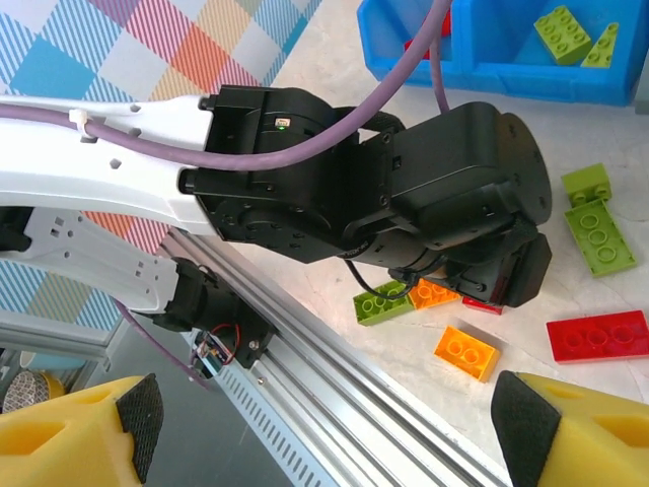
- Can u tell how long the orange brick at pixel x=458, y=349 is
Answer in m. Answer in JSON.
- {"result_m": 0.050}
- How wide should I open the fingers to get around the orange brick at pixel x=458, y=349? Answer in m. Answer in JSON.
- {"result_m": 0.030}
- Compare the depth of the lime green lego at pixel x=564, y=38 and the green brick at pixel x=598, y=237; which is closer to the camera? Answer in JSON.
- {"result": "green brick"}
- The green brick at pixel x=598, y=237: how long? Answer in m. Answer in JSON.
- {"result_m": 0.065}
